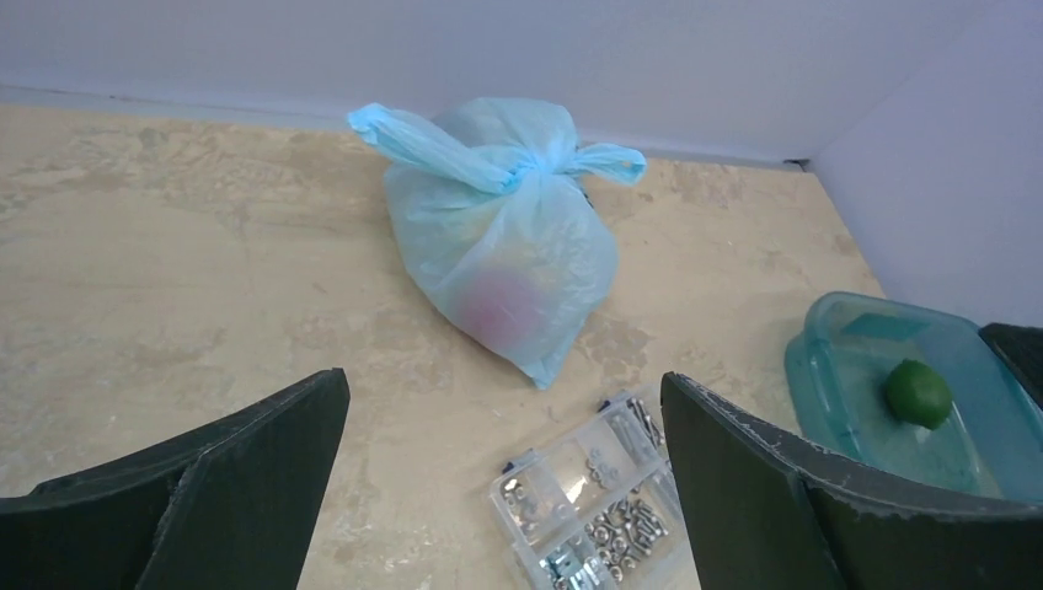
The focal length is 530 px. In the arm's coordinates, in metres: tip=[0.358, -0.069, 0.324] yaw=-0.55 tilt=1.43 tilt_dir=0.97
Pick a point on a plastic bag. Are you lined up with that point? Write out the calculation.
Plastic bag: pixel (501, 232)
Going straight down, the gripper lands at: (367, 543)
Error right in the image ≈ 0.056 m
Error up in the image ≈ 0.220 m
Image right, in the arm's axes = (cos(yaw), sin(yaw)) = (cos(-0.55), sin(-0.55)) = (0.853, -0.523)
Image up, in the arm's axes = (-sin(yaw), cos(yaw)) = (0.523, 0.853)
Move = error right × image right + error up × image up = 0.056 × (0.853, -0.523) + 0.220 × (0.523, 0.853) = (0.163, 0.158) m
New position = tip + move = (0.358, -0.069) + (0.163, 0.158) = (0.521, 0.089) m
Length of the move = √(0.163² + 0.158²) = 0.227 m
Lined up (within 0.02 m)? 0.227 ≥ 0.02, so no
